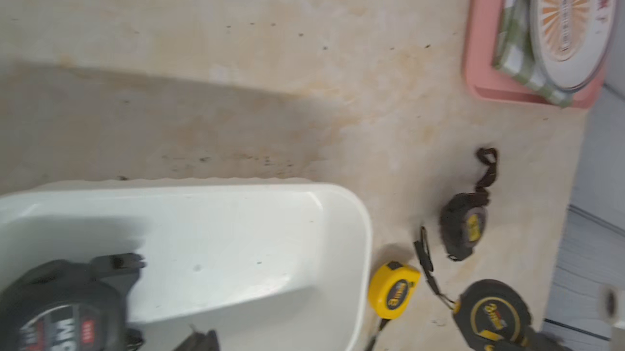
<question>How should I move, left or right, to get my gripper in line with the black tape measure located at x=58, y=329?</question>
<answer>From the hand's current position, the black tape measure located at x=58, y=329 is to the left.</answer>
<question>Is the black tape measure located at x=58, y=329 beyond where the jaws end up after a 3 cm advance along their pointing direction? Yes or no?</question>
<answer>Yes</answer>
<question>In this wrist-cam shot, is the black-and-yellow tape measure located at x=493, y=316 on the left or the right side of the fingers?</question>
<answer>For alignment with the black-and-yellow tape measure located at x=493, y=316, the direction of travel is right.</answer>
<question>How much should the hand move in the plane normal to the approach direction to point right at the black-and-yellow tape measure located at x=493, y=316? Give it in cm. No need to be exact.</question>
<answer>Aligning the claw with the black-and-yellow tape measure located at x=493, y=316 in the gripper's frame takes 12 cm to the right and 16 cm down.</answer>
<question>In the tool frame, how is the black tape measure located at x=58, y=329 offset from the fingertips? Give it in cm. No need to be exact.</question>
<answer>Measured from the fingertips in the tool frame, the black tape measure located at x=58, y=329 lies 17 cm to the left, 8 cm down and 6 cm forward.</answer>
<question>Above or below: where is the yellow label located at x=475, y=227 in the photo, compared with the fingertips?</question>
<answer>In the photo, the yellow label located at x=475, y=227 is above the fingertips.</answer>
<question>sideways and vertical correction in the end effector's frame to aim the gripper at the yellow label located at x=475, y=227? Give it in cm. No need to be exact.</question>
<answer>Aligning the claw with the yellow label located at x=475, y=227 in the gripper's own frame takes 14 cm to the right and 16 cm down.</answer>
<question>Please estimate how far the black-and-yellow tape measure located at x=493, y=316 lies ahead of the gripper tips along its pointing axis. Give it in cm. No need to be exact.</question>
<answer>Only counting the approach direction, the black-and-yellow tape measure located at x=493, y=316 is forward of the fingertip plane by 14 cm.</answer>
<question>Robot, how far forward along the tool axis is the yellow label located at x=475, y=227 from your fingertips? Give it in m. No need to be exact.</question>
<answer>The forward distance from the fingertips along the gripper's axis to the yellow label located at x=475, y=227 is 0.25 m.</answer>
